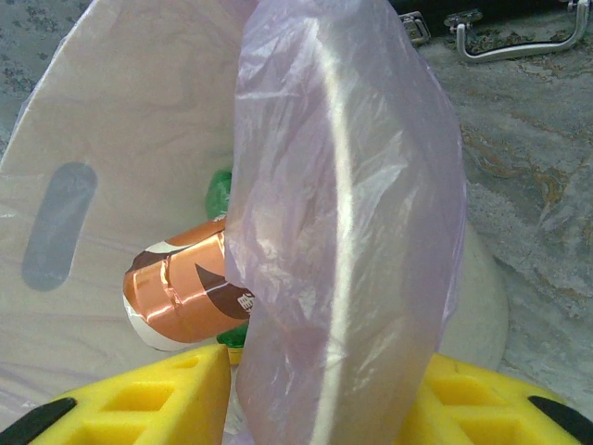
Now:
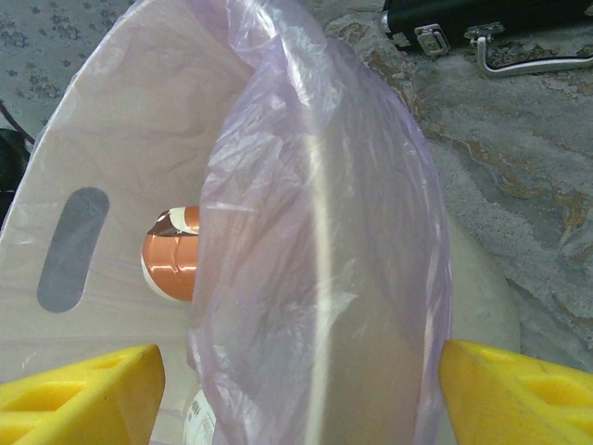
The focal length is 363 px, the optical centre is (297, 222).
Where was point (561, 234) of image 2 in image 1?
[541, 210]
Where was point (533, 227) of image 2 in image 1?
[514, 205]
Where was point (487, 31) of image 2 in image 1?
[466, 19]
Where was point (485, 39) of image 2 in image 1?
[464, 26]
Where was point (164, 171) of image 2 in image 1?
[152, 151]
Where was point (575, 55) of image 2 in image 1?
[549, 40]
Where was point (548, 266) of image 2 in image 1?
[530, 241]
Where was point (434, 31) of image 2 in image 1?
[415, 19]
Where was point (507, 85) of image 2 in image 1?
[486, 71]
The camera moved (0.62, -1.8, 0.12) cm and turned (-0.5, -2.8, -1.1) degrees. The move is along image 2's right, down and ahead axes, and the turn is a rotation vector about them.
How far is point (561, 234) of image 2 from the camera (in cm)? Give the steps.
In image 1: (541, 210)
Lens distortion: small
With the camera's turn undone = (541, 210) rotated by (0.5, 2.8, 1.1) degrees = (568, 211)
Parallax in y = 211 − 234 = -23 px
Pixels from centre = 211 − 222 = -11 px
Depth = (focal length × move down − pixels from centre × move ahead) / parallax = (363 × (-1.8) − (-11) × 0.12) / (-23) = (-653.4 − (-1.32)) / (-23) = -652.08 / (-23) = 28.4 cm
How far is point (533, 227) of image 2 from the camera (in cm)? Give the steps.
In image 1: (514, 205)
Lens distortion: small
With the camera's turn undone = (514, 205) rotated by (0.5, 2.8, 1.1) degrees = (539, 206)
Parallax in y = 206 − 227 = -21 px
Pixels from centre = 206 − 222 = -16 px
Depth = (focal length × move down − pixels from centre × move ahead) / parallax = (363 × (-1.8) − (-16) × 0.12) / (-21) = (-653.4 − (-1.92)) / (-21) = -651.48 / (-21) = 31.0 cm
